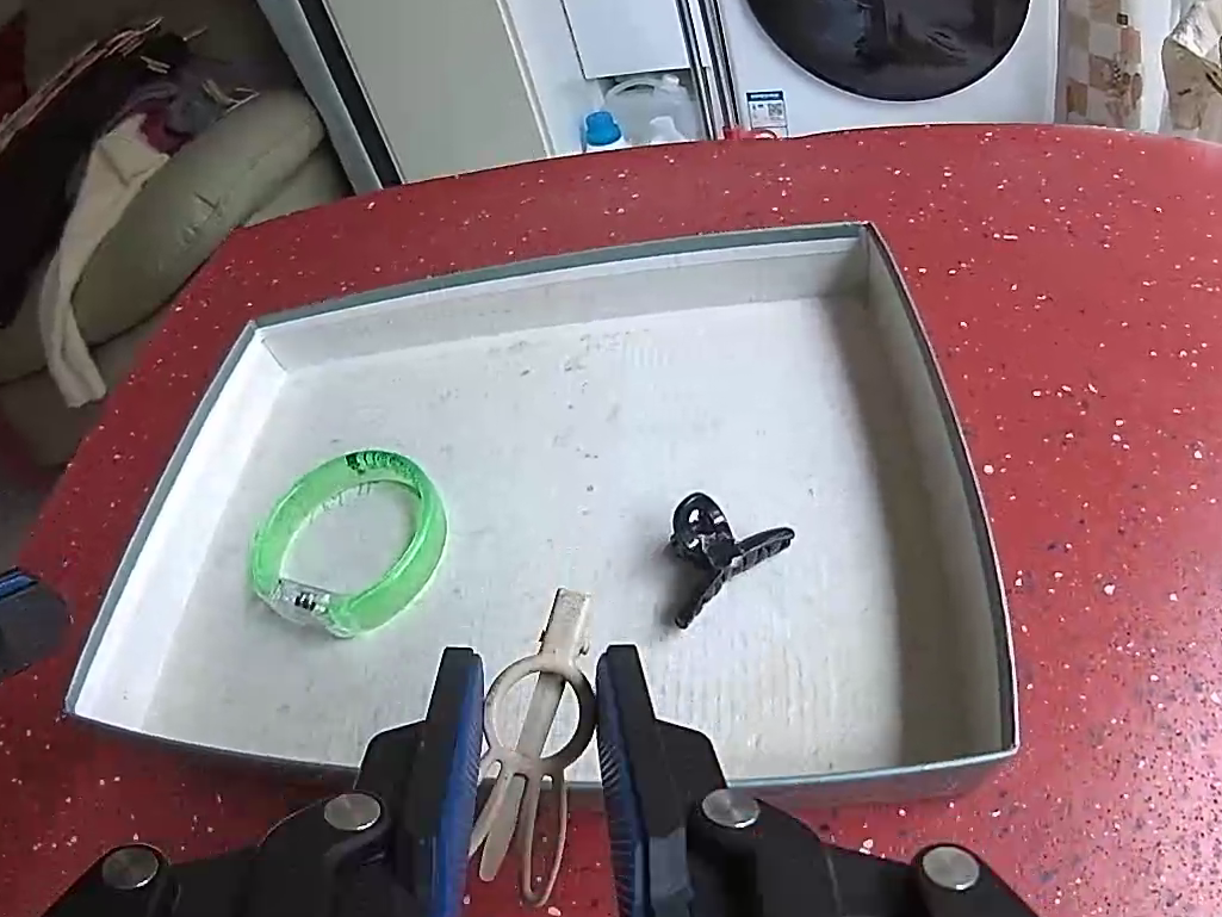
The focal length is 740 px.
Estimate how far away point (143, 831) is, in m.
0.216
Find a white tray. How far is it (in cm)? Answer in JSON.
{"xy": [755, 370], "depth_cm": 26.6}
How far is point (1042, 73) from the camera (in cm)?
86.9
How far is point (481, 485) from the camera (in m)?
0.267
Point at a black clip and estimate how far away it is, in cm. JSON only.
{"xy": [702, 537], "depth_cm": 20.8}
